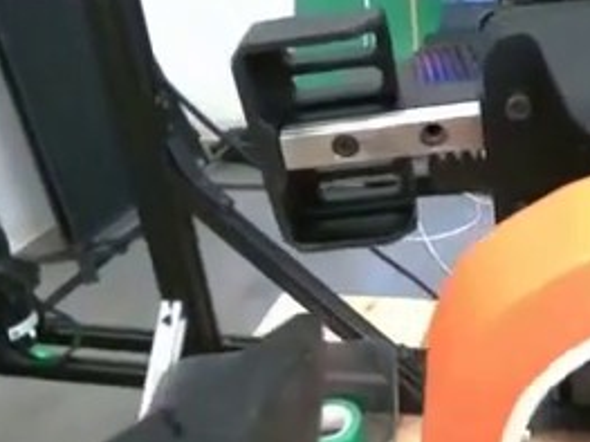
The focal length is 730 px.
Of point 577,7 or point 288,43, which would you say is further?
point 288,43

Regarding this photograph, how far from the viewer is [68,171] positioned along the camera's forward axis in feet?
9.641

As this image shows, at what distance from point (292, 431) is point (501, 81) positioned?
8.4 centimetres

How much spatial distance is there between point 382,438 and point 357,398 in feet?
0.143

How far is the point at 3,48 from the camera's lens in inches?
100.55

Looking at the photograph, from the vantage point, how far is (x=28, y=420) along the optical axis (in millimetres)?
2170

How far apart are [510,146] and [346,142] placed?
0.040 meters

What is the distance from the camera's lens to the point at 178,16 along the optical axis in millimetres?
3407

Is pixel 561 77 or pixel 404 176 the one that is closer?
pixel 561 77

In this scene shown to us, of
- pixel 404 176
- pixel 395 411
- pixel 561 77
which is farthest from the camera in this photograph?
pixel 395 411

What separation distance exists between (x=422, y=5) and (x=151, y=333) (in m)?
2.970

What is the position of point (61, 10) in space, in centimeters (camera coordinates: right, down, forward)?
(-86.7, -80.2, 292.1)

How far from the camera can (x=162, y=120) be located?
0.609 meters

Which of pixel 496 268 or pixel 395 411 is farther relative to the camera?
pixel 395 411

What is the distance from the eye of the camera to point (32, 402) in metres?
2.243

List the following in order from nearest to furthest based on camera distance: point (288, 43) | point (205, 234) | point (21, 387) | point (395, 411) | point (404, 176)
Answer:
point (288, 43)
point (404, 176)
point (395, 411)
point (205, 234)
point (21, 387)

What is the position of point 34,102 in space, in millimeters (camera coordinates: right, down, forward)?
(-896, -419, 2724)

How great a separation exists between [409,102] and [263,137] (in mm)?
35

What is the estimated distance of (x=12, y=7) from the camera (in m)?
2.597

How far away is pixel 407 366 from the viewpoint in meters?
0.651

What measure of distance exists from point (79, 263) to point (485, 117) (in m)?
2.986

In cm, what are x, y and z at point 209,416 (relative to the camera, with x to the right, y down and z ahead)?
(-0.8, 1.9, 7.4)

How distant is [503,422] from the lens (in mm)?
81
